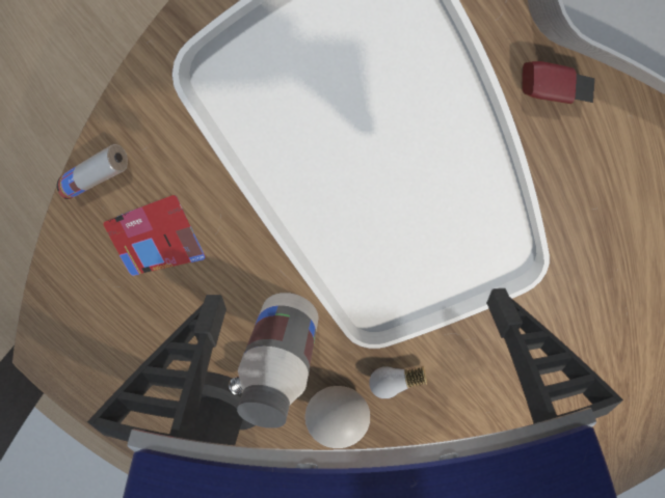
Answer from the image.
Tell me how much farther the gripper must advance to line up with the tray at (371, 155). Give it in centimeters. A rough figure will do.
Looks like 9 centimetres.

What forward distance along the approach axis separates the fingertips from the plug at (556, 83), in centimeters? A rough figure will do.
Estimated 7 centimetres.

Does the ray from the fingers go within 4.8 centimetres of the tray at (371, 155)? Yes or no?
Yes.

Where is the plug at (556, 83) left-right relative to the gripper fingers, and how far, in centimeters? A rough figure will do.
That's 11 centimetres to the right.

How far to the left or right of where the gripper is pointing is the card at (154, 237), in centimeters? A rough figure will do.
From here, 15 centimetres to the left.

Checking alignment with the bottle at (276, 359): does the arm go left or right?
Looks like left.

